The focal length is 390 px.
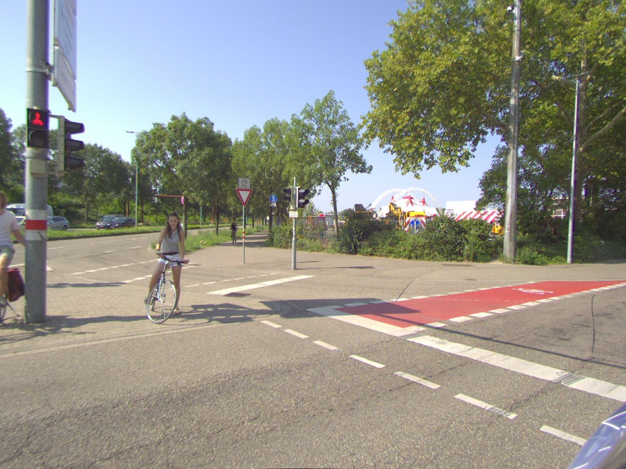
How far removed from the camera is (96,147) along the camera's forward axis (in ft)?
186

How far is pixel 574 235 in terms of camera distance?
2022 cm

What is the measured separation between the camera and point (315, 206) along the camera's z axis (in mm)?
24499

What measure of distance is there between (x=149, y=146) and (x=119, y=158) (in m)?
39.4

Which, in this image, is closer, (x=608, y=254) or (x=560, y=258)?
(x=560, y=258)

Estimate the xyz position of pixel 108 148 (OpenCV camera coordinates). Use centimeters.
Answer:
(-3201, -1297, 5976)

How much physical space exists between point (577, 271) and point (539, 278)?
3062 millimetres

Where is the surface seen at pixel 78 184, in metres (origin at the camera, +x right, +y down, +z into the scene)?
(-29.83, -6.08, 48.57)

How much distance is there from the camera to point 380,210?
2188 cm

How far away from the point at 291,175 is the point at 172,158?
1164 cm

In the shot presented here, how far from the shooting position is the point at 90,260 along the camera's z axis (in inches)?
605

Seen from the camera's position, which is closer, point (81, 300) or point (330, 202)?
point (81, 300)

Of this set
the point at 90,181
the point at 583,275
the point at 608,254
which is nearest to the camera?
the point at 583,275

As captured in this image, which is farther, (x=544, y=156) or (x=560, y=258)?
(x=544, y=156)

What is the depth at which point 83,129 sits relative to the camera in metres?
6.21

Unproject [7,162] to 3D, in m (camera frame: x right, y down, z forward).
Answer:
(-31.73, -7.18, 39.47)

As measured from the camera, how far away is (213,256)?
1892 cm

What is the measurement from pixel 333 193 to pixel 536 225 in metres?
10.5

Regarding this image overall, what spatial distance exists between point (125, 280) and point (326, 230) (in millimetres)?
14533

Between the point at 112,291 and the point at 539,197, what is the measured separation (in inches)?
790

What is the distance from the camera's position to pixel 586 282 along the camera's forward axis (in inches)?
483

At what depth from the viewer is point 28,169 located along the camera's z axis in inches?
1751

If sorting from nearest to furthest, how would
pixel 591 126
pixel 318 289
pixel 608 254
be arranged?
1. pixel 318 289
2. pixel 608 254
3. pixel 591 126
